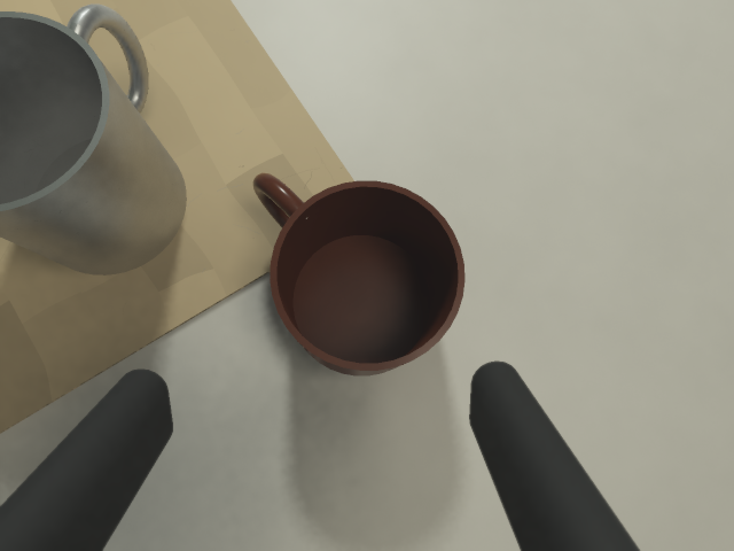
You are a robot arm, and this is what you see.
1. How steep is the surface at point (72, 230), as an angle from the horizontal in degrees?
90°.
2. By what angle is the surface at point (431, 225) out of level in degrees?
90°.
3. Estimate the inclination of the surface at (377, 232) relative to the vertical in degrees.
2°.
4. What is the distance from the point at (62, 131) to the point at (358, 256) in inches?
7 inches.
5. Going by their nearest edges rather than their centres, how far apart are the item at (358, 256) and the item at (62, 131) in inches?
2 inches.
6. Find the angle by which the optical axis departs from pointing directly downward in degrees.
13°.
